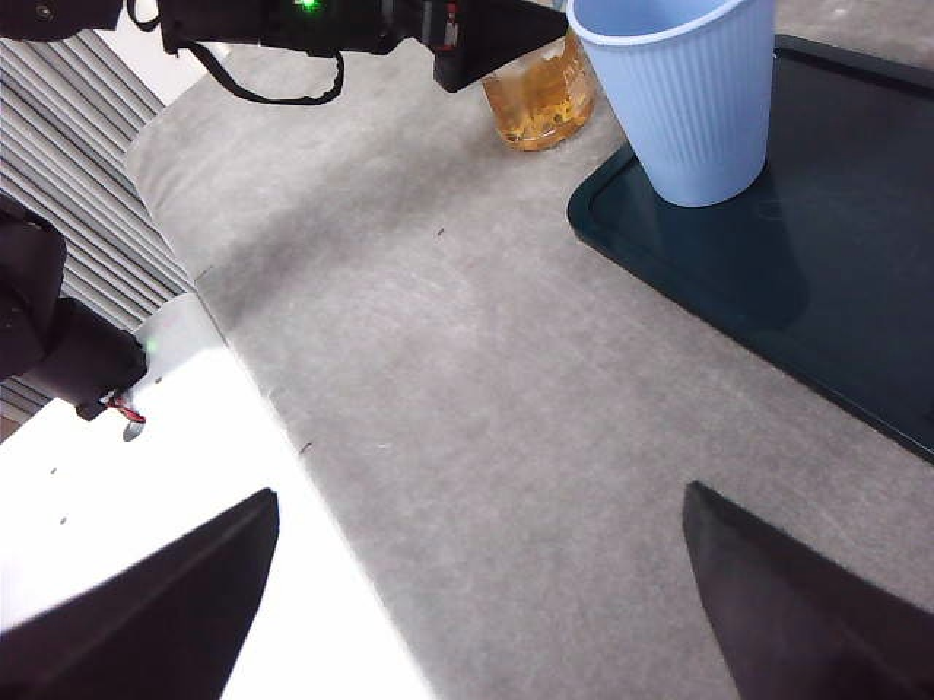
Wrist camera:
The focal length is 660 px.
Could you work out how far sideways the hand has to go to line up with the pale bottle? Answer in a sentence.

Relative to the jaws, the side-to-side position of the pale bottle is 3.4 centimetres right.

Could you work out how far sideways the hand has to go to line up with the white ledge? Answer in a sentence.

Relative to the jaws, the side-to-side position of the white ledge is 18.0 centimetres left.

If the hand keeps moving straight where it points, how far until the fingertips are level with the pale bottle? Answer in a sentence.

The gripper's remaining advance to be level with the pale bottle is 30.9 centimetres.

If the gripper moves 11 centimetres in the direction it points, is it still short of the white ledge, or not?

yes

